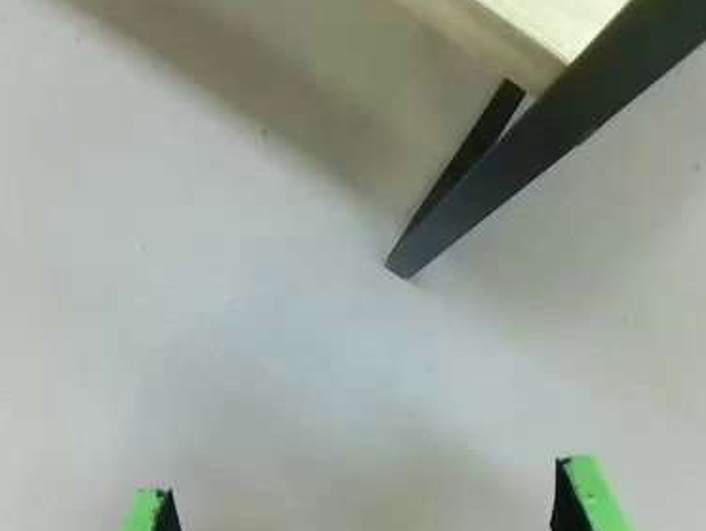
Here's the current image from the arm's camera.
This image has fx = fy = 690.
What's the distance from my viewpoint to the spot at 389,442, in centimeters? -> 24.9
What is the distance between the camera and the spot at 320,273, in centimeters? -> 25.6
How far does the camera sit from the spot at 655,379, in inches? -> 10.6
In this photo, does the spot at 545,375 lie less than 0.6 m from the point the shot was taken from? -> yep
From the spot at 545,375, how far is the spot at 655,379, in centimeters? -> 5.3
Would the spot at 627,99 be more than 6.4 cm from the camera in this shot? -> yep
